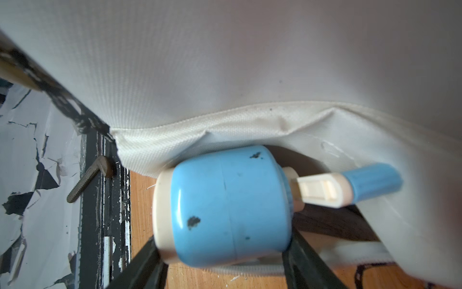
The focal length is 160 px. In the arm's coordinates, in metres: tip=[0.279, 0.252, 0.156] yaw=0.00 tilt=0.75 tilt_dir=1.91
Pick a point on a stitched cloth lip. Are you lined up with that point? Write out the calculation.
Stitched cloth lip: at (225, 120)
Spot straight below the gripper: (227, 233)
Offset right in the picture ~ 0.008 m
Offset up in the picture ~ 0.053 m
Picture right, in the arm's axes = (cos(yaw), sin(yaw)) = (cos(0.00), sin(0.00)) = (1.000, 0.000)
Picture up, in the arm's axes = (-sin(yaw), cos(yaw)) = (0.000, 1.000)
Move = offset right * picture right + offset up * picture up = 0.008 * (1.000, 0.000) + 0.053 * (0.000, 1.000) = (0.008, 0.053) m
Target = tip + move = (0.279, 0.252) + (0.008, 0.053) = (0.287, 0.305) m
Distance to move = sqrt(0.008**2 + 0.053**2) = 0.054 m
Lined up (within 0.02 m)? 0.054 >= 0.02, so no
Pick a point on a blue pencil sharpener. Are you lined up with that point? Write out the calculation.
Blue pencil sharpener: at (225, 207)
Spot straight below the gripper: (227, 233)
Offset right in the picture ~ 0.007 m
Offset up in the picture ~ 0.017 m
Picture right, in the arm's axes = (cos(yaw), sin(yaw)) = (cos(0.00), sin(0.00)) = (1.000, 0.000)
Picture up, in the arm's axes = (-sin(yaw), cos(yaw)) = (0.000, 1.000)
Move = offset right * picture right + offset up * picture up = 0.007 * (1.000, 0.000) + 0.017 * (0.000, 1.000) = (0.007, 0.017) m
Target = tip + move = (0.279, 0.252) + (0.007, 0.017) = (0.286, 0.269) m
Distance to move = sqrt(0.007**2 + 0.017**2) = 0.018 m
Lined up (within 0.02 m)? 0.018 < 0.02, so yes
